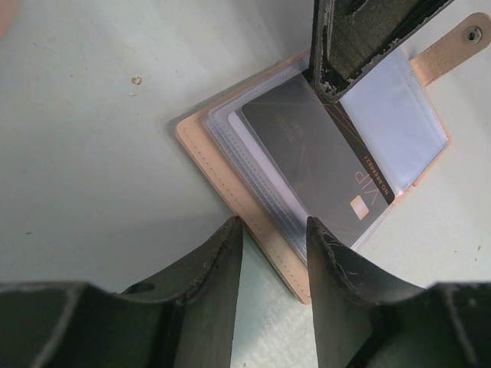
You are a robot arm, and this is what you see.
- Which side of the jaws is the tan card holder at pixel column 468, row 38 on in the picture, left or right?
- Right.
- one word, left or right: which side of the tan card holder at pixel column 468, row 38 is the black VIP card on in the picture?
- Left.
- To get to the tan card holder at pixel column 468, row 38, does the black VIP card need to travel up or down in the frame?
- Up.
